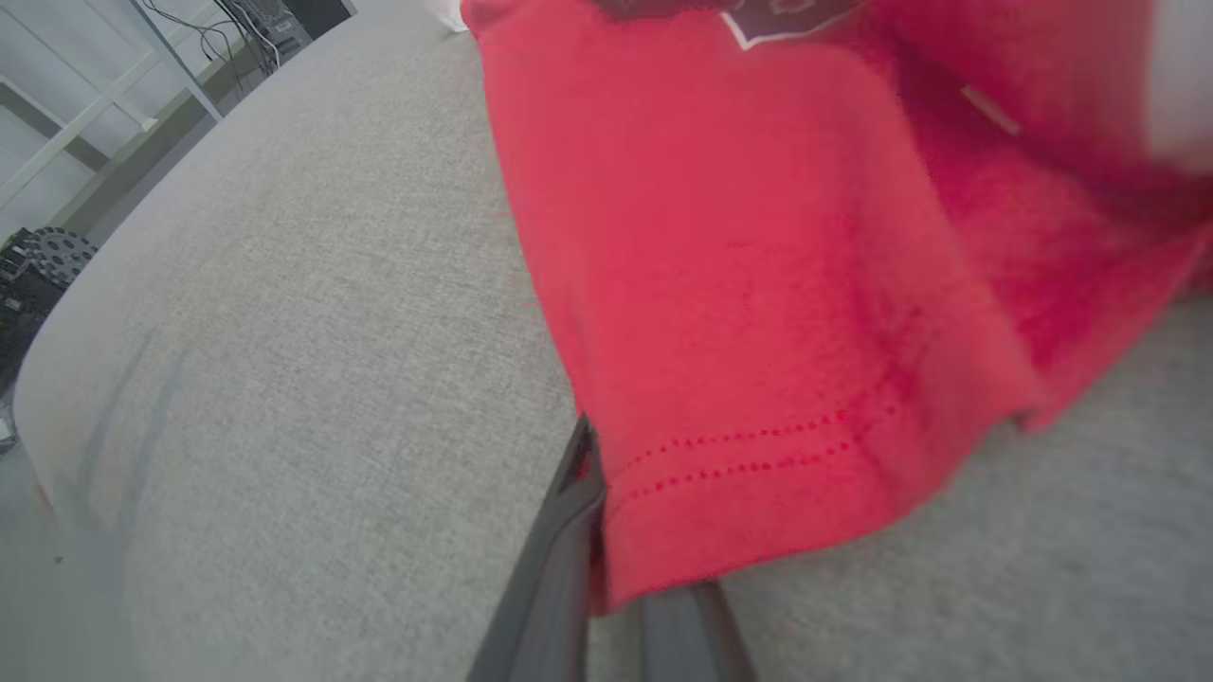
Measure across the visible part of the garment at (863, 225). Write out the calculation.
Actual span: about 10.9 cm
Edges: (541, 303), (1072, 175)
Span in the image = sqrt((1072 - 541)^2 + (303 - 175)^2) = 546 px
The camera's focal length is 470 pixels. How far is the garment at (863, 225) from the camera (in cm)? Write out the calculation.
Depth = focal length * actual span / span in the image = 470 * 10.9 / 546 = 9.4 cm
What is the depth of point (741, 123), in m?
0.116
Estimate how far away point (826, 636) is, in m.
0.071
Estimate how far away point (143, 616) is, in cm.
14.6
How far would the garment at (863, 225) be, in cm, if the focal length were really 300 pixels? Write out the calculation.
Depth = focal length * actual span / span in the image = 300 * 10.9 / 546 = 6.0 cm
